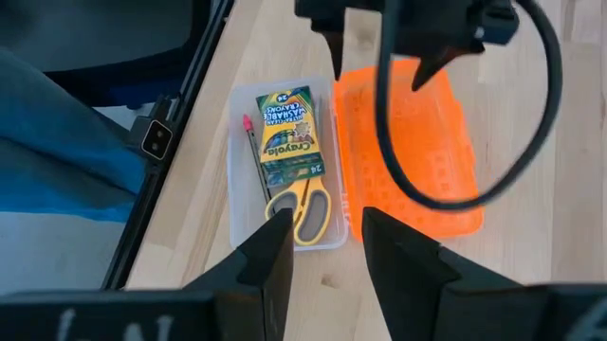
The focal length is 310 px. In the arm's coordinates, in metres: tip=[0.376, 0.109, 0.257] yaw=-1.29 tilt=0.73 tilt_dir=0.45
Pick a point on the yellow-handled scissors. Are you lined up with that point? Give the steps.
Yellow-handled scissors: at (306, 188)
Spot straight below the gripper: (344, 268)
Gap right in the picture ≈ -0.040 m
Gap up in the picture ≈ 0.091 m
Picture right, in the arm's axes = (cos(yaw), sin(yaw)) = (cos(-1.29), sin(-1.29)) = (0.277, -0.961)
Picture up, in the arm's axes = (-sin(yaw), cos(yaw)) = (0.961, 0.277)
Move = gap right · picture right + gap up · picture up = -0.040 · (0.277, -0.961) + 0.091 · (0.961, 0.277) = (0.076, 0.064) m
New position = tip + move = (0.376, 0.109) + (0.076, 0.064) = (0.452, 0.173) m
Distance to move = √(0.076² + 0.064²) = 0.099 m
Lined up (within 0.02 m)? 0.099 ≥ 0.02, so no
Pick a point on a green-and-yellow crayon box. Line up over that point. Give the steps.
Green-and-yellow crayon box: at (289, 152)
Spot straight below the gripper: (344, 268)
Gap right in the picture ≈ -0.057 m
Gap up in the picture ≈ 0.128 m
Picture right, in the arm's axes = (cos(yaw), sin(yaw)) = (cos(-1.29), sin(-1.29)) = (0.277, -0.961)
Picture up, in the arm's axes = (-sin(yaw), cos(yaw)) = (0.961, 0.277)
Move = gap right · picture right + gap up · picture up = -0.057 · (0.277, -0.961) + 0.128 · (0.961, 0.277) = (0.107, 0.090) m
New position = tip + move = (0.376, 0.109) + (0.107, 0.090) = (0.483, 0.199) m
Distance to move = √(0.107² + 0.090²) = 0.140 m
Lined up before moving (within 0.02 m)? 0.140 ≥ 0.02, so no
